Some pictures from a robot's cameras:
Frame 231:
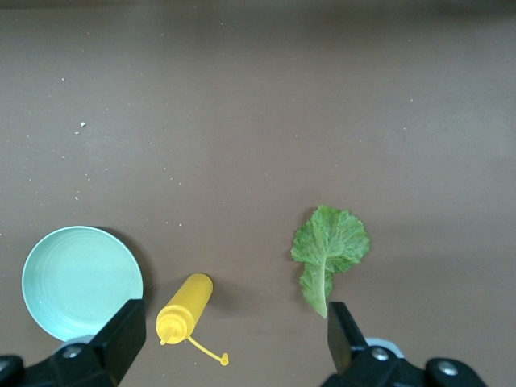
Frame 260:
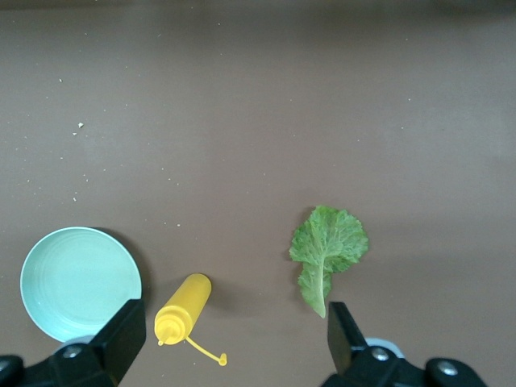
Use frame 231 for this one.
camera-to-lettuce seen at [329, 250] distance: 19.4in
